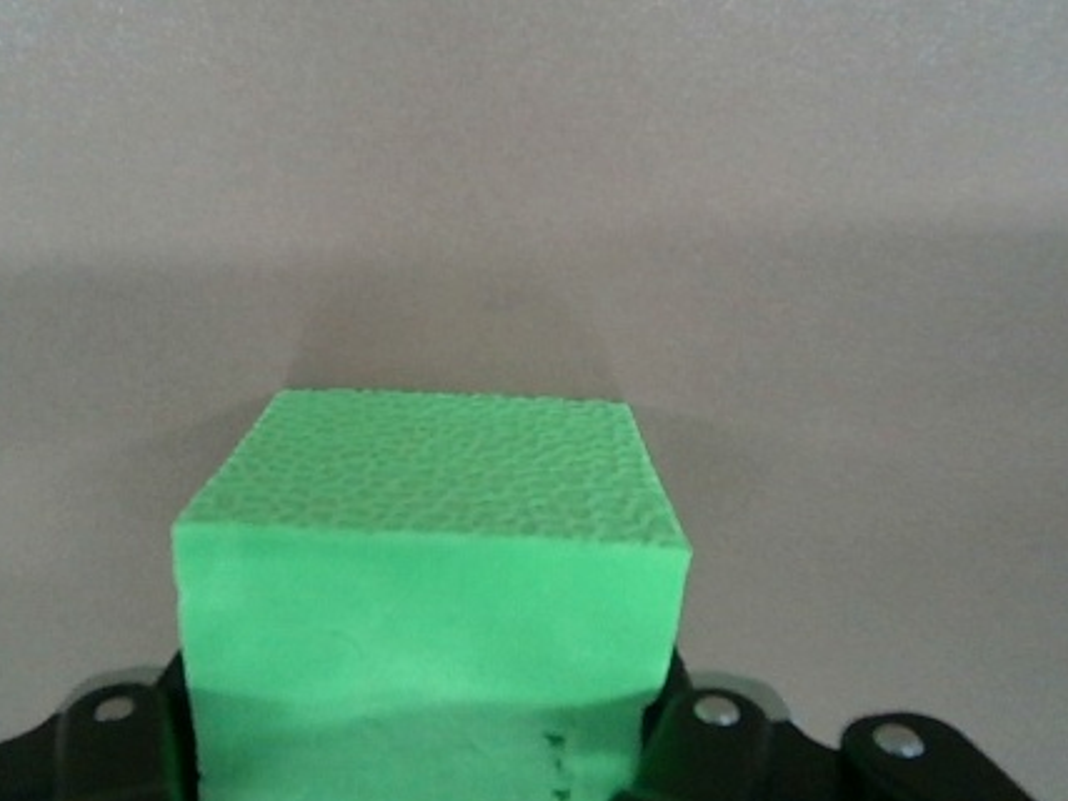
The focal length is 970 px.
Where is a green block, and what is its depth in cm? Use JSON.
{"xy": [428, 584], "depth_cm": 11.2}
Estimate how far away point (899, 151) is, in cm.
16.0
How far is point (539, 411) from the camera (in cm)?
15.9
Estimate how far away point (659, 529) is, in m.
0.117
